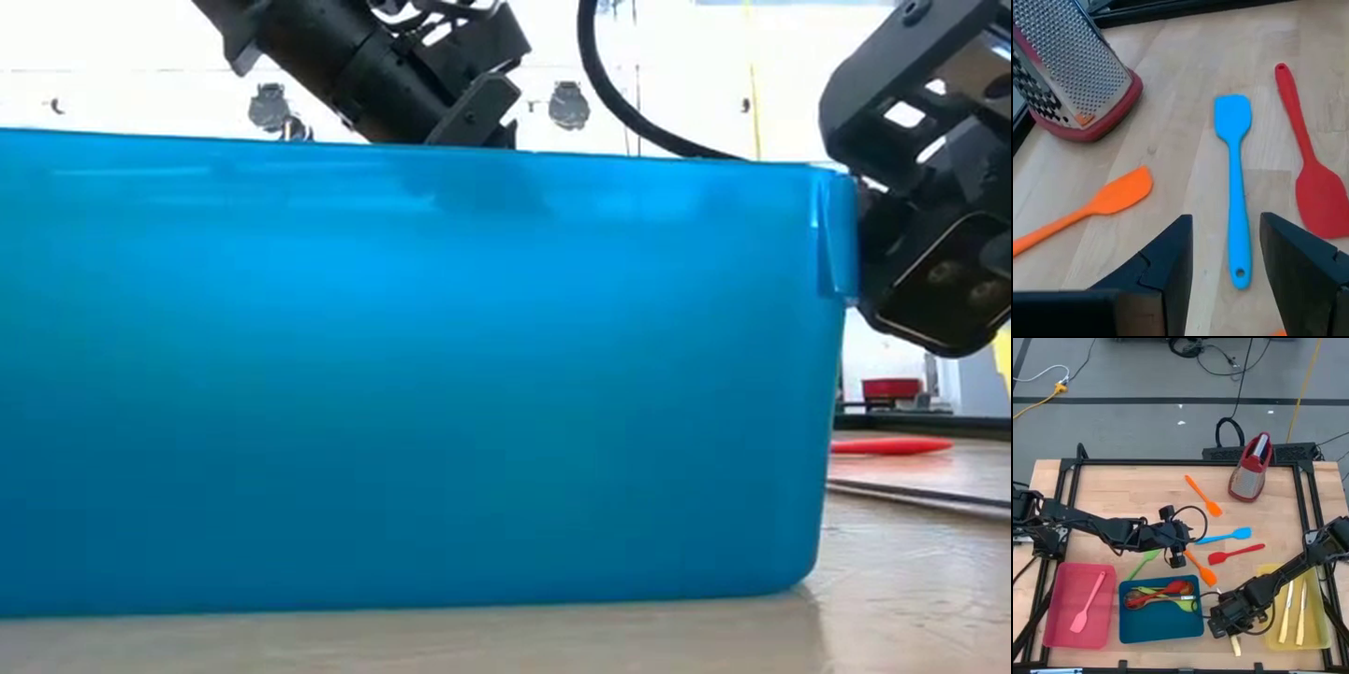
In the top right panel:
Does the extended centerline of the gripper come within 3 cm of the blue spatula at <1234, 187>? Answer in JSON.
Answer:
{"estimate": false}
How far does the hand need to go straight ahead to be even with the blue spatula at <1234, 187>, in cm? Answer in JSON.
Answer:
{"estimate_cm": 15.4}
